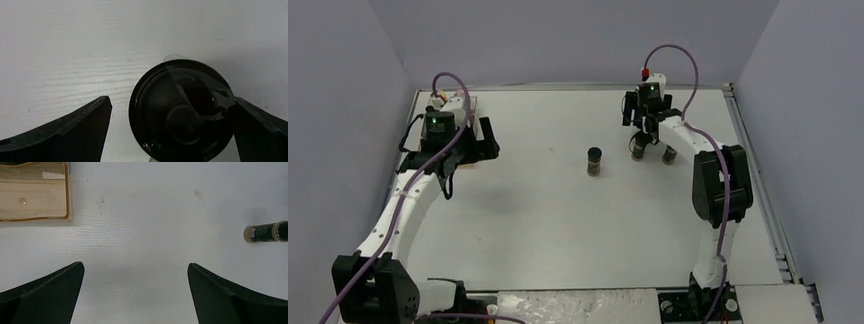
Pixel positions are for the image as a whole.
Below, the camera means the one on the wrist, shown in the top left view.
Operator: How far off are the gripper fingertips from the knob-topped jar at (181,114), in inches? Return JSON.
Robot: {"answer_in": 1.2}
